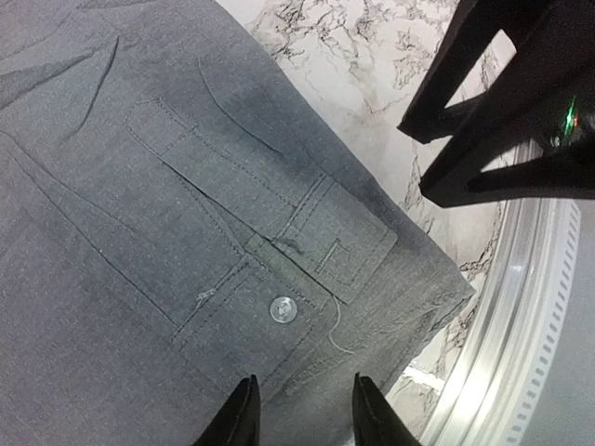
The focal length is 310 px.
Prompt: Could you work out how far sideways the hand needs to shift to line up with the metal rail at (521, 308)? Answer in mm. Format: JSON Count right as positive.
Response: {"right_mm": 169}

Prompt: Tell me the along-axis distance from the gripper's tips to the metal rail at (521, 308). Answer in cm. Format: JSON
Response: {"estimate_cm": 9.4}

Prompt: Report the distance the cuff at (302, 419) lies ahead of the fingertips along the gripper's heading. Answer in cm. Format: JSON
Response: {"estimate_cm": 2.6}

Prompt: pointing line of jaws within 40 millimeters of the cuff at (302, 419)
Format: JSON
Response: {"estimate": false}

